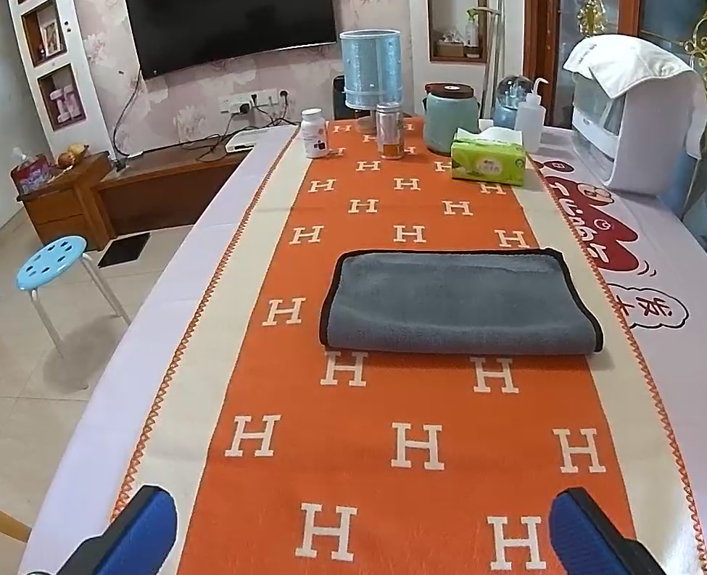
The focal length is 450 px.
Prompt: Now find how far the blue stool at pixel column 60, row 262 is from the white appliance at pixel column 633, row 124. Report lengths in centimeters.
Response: I get 165.7 centimeters.

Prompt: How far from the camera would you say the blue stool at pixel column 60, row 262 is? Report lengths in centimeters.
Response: I'd estimate 132.0 centimeters.

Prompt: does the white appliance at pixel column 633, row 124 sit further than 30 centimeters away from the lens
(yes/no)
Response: Yes

